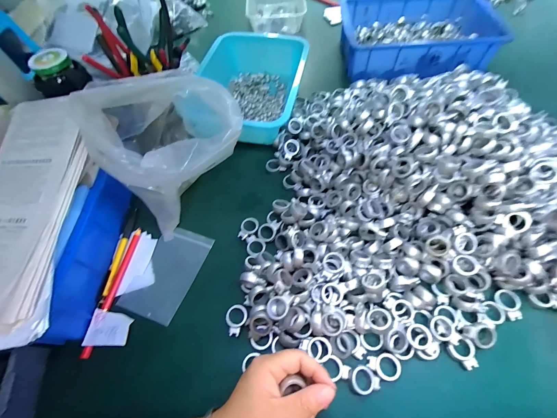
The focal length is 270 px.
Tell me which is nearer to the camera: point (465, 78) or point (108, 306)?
point (108, 306)

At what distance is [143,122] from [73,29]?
0.764 ft

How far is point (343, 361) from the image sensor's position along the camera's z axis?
29.7 centimetres

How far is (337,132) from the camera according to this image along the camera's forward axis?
435mm

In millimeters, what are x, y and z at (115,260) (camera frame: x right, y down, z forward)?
(-232, 73, 380)

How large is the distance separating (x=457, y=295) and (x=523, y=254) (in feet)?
0.326

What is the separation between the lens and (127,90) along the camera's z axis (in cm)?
30.5

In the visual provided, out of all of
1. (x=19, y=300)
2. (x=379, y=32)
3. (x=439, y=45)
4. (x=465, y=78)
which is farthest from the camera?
(x=379, y=32)

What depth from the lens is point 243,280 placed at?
1.102 ft

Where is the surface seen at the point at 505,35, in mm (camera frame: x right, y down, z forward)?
(406, -311, 476)

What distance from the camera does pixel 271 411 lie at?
0.226 metres

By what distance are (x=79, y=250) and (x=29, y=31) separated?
2.161 m

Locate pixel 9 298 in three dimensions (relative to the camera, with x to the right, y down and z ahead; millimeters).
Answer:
(-259, 86, 256)

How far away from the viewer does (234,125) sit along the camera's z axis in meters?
0.335

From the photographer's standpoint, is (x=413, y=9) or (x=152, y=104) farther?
(x=413, y=9)

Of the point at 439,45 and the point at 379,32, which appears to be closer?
the point at 439,45

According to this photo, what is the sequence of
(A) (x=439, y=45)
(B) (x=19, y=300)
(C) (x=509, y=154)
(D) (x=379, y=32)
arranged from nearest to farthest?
(B) (x=19, y=300), (C) (x=509, y=154), (A) (x=439, y=45), (D) (x=379, y=32)

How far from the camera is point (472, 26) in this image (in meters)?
0.570

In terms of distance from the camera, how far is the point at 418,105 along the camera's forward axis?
380mm

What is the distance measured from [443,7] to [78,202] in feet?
2.623

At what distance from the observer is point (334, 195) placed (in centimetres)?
40.1

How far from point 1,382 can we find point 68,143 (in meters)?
0.262

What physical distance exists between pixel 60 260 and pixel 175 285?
130 millimetres
